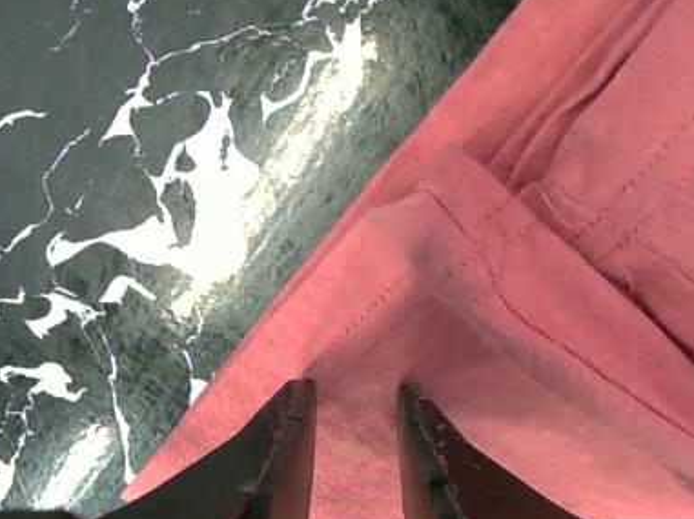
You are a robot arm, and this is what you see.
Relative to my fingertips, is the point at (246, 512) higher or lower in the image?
The point at (246, 512) is lower in the image.

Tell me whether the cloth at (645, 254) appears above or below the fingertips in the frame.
The cloth at (645, 254) appears above the fingertips in the frame.

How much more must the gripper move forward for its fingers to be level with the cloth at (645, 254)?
Looks like 0.7 centimeters.

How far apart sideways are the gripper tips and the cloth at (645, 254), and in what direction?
That's 5.1 centimeters right.

